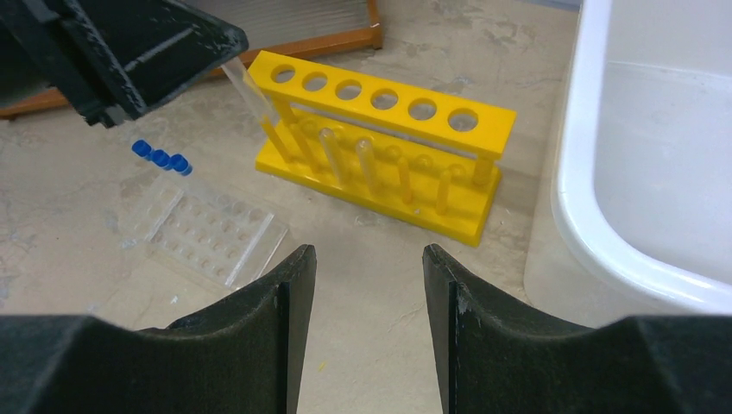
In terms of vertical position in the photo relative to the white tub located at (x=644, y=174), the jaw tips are further down.
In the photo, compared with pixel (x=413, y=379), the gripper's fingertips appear higher.
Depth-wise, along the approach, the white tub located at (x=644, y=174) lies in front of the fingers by 151 mm.
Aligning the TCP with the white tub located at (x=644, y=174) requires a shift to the right.
